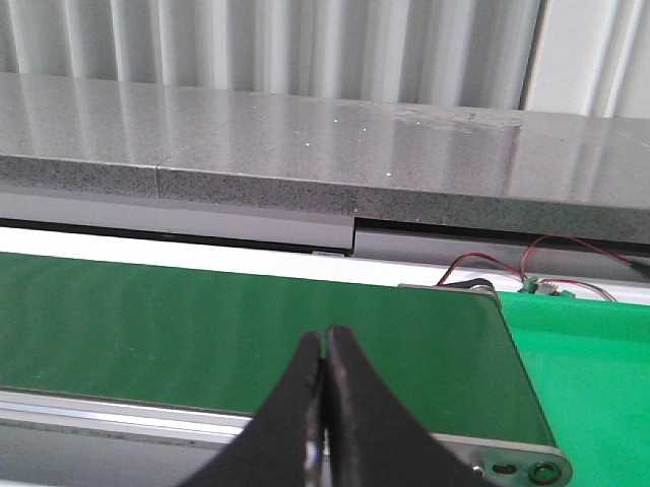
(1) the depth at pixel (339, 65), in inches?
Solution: Pixel (339, 65) sits about 39 inches away.
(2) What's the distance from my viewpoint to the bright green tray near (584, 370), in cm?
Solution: I'd say 42 centimetres.
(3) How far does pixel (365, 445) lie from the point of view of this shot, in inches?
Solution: It's about 3 inches away.
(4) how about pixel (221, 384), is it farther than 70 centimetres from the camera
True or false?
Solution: False.
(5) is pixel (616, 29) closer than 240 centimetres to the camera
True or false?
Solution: True.
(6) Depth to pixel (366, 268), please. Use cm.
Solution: 57 centimetres or so.
